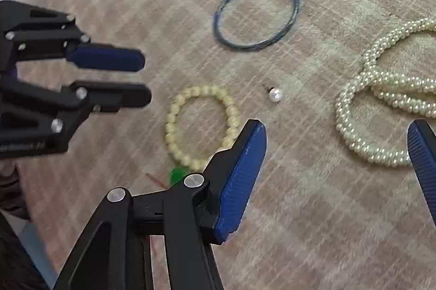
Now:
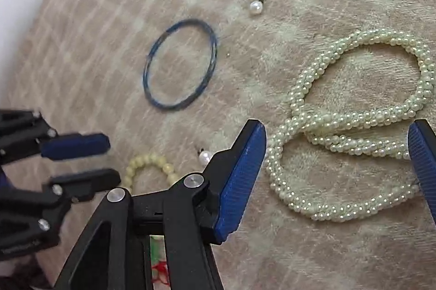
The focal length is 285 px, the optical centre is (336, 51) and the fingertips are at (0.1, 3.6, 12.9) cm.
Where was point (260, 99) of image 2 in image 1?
[335, 55]
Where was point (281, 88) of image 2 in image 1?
[356, 49]
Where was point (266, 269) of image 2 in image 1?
[311, 207]
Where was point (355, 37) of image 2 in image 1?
[424, 22]
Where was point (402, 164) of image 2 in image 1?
out of view
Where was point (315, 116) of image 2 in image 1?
[386, 74]
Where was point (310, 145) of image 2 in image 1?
[375, 99]
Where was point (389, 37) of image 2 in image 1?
out of view
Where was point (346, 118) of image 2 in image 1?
[411, 80]
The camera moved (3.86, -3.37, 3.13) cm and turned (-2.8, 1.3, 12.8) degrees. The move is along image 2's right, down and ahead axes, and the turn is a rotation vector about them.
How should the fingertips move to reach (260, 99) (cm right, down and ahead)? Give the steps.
In image 1: (335, 55)
Lens distortion: small
Without the rotation = (335, 55) rotated by (2.8, -1.3, -12.8) degrees = (328, 42)
Shift in x = 328 - 260 = 68 px
Pixels from centre = 328 - 336 = -8 px
Depth = (focal length × move right - pixels from centre × move ahead) / shift = (285 × 3.86 - (-8) × 3.13) / 68 = (1100.1 - (-25.04)) / 68 = 1125.14 / 68 = 16.5 cm
Right of the camera ≈ -4.6 cm
Down from the camera ≈ 2.9 cm
Offset = (right, down, depth) - fingertips = (-4.6, 2.9, 16.5) - (0.1, 3.6, 12.9) = (-4.7, -0.7, 3.6) cm
Between the fingers? no
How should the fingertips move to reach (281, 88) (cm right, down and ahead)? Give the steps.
In image 1: (356, 49)
Lens distortion: small
Without the rotation = (356, 49) rotated by (2.8, -1.3, -12.8) degrees = (347, 32)
Shift in x = 347 - 281 = 66 px
Pixels from centre = 347 - 336 = 11 px
Depth = (focal length × move right - pixels from centre × move ahead) / shift = (285 × 3.86 - 11 × 3.13) / 66 = (1100.1 - 34.43) / 66 = 1065.67 / 66 = 16.1 cm
Right of the camera = (x - centre x) × depth / focal length = (281 - 336) × 16.1 / 285 = -3.1 cm
Down from the camera = (y - centre y) × depth / focal length = (88 - 51) × 16.1 / 285 = 2.1 cm
Offset = (right, down, depth) - fingertips = (-3.1, 2.1, 16.1) - (0.1, 3.6, 12.9) = (-3.2, -1.5, 3.2) cm
Between the fingers? no
